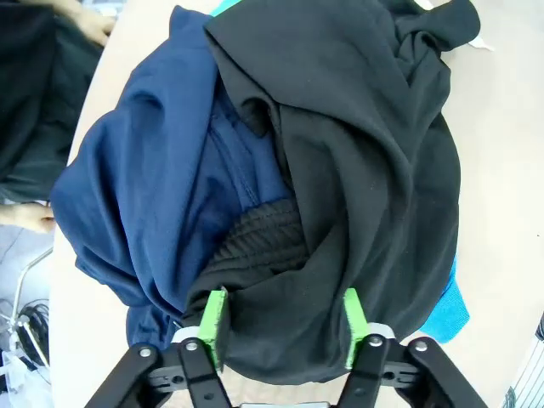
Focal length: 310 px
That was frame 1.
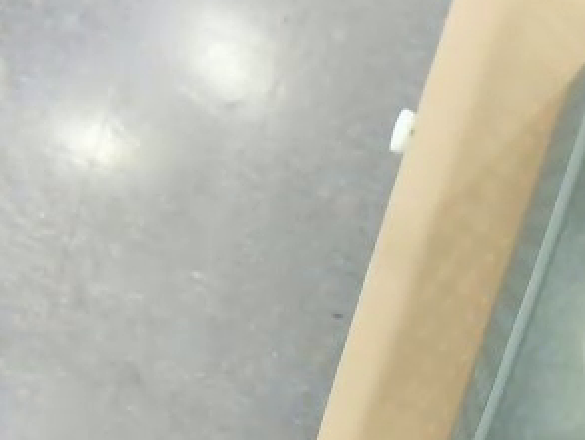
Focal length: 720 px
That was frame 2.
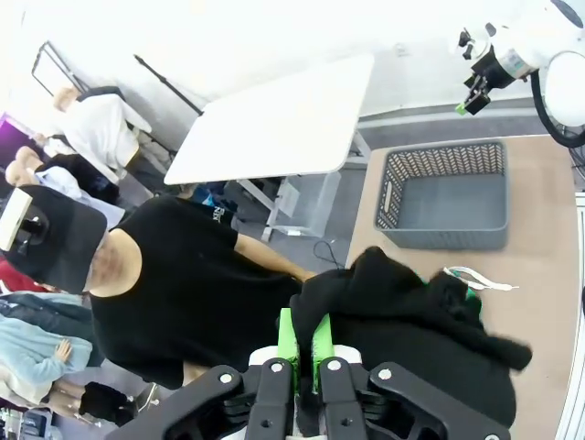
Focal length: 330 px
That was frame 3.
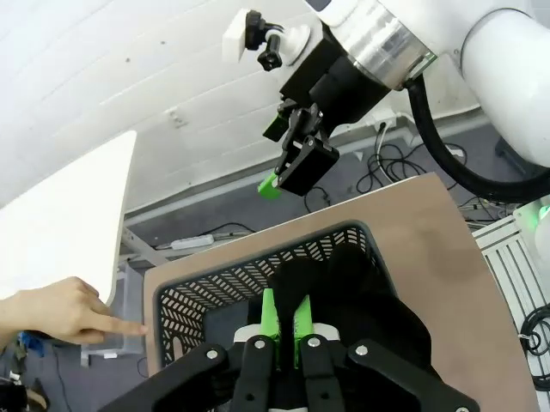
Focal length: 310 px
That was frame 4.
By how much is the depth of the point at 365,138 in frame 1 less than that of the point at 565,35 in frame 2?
25.4 cm

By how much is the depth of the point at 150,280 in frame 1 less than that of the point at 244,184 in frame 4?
167.1 cm

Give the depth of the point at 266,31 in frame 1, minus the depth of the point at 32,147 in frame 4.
-122.0 cm

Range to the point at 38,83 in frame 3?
267.1 cm

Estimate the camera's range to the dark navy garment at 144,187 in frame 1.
17.2 cm

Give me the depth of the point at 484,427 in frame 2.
28.0 cm

